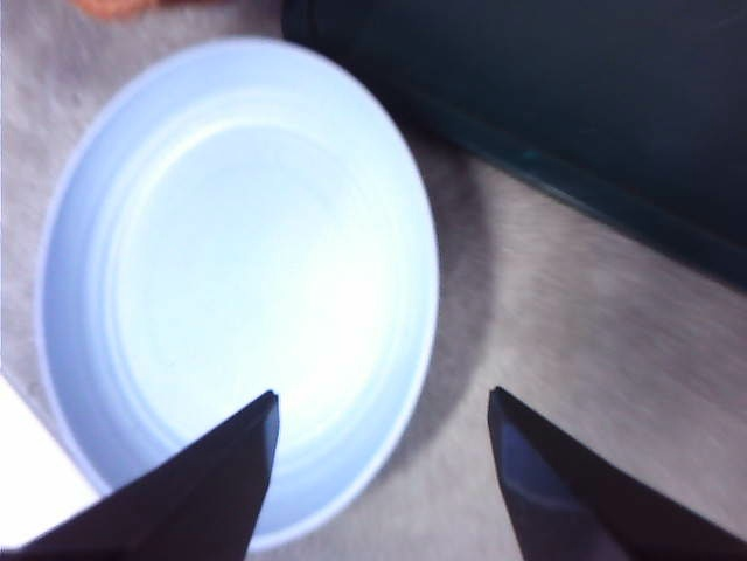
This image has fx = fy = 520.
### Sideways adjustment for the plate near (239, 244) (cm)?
6.6 cm to the left.

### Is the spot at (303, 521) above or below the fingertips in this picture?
Below.

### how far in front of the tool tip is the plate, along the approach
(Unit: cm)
Approximately 12.5 cm.

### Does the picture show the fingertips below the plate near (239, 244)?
Yes.

